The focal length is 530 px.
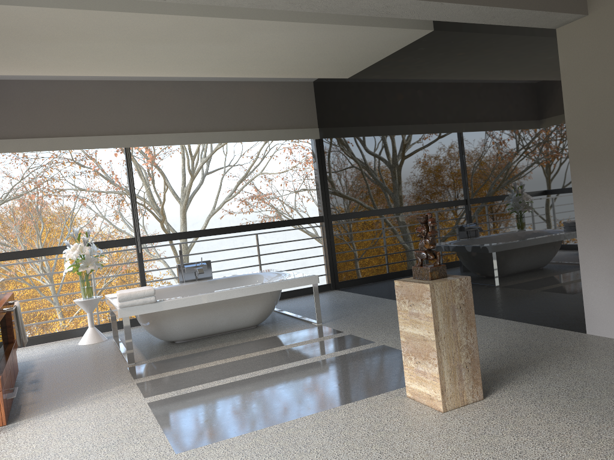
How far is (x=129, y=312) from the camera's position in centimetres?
463

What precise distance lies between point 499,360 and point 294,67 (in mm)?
3851

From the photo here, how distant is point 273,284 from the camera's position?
17.1 ft

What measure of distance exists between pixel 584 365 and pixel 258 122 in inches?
200

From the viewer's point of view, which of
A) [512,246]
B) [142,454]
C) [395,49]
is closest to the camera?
[142,454]

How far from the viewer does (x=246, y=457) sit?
2575mm

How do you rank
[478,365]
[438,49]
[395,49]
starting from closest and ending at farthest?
[478,365] < [438,49] < [395,49]

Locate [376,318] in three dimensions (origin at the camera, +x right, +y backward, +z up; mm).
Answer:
(712, -5421, -956)

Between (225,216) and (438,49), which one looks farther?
(225,216)

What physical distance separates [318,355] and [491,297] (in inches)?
69.5

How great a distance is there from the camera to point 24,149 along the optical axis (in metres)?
5.98

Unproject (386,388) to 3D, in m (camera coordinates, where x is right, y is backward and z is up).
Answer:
(0.50, -3.33, -1.03)

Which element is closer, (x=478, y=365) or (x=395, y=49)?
(x=478, y=365)

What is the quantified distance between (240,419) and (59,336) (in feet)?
12.8

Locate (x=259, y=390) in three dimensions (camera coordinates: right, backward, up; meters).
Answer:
(-0.31, -3.55, -1.11)

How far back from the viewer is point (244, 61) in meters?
5.54

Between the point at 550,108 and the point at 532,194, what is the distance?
69 centimetres

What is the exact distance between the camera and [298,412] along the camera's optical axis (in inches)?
122

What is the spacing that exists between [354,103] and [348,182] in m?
1.03

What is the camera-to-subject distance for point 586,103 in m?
3.83

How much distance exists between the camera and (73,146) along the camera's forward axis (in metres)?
6.20

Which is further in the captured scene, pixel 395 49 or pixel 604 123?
pixel 395 49

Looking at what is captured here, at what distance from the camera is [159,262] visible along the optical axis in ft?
26.6
